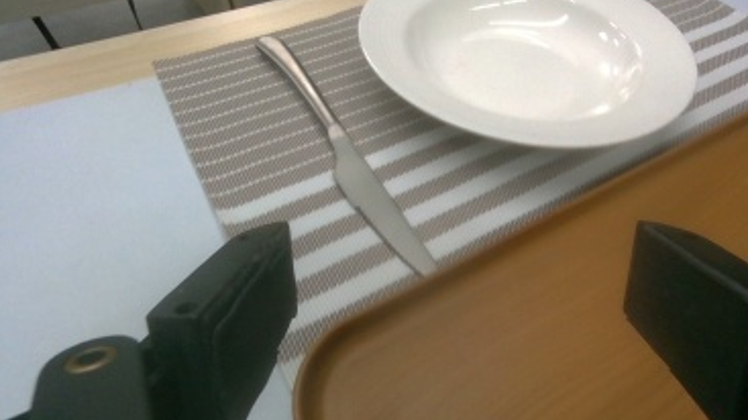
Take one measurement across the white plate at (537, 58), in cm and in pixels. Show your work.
Actual span ~ 20.1 cm
Edges: (369, 61), (693, 61)
Apparent span = 693 - 369 = 324 px
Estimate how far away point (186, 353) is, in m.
0.062
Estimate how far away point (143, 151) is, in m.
0.248
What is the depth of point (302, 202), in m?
0.233
